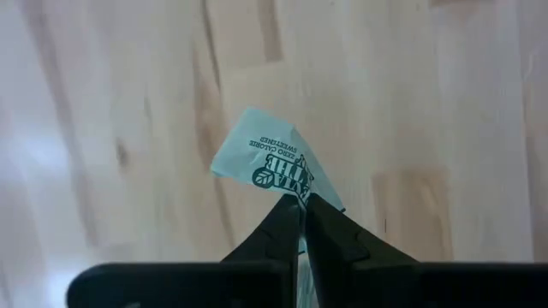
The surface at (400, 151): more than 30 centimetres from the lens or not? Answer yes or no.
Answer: no
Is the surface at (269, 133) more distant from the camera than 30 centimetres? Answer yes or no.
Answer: no
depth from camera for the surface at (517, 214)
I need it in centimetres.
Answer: Somewhere near 16.1 centimetres.
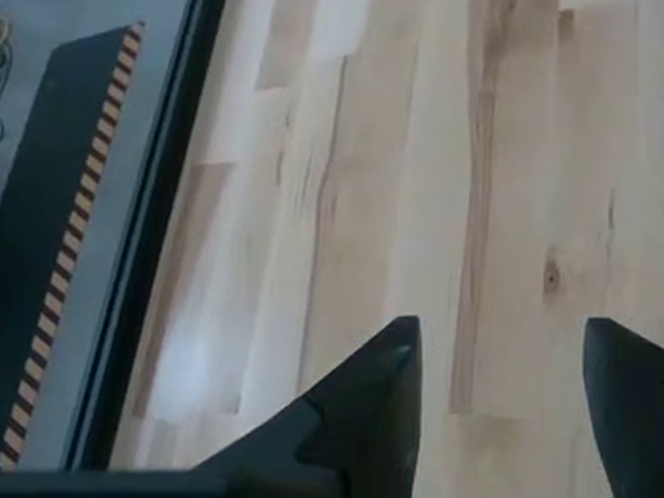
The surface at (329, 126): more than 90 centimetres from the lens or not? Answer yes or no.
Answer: no
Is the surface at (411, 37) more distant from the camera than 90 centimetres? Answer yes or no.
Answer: no
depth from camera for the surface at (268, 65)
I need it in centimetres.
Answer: Somewhere near 45.1 centimetres.
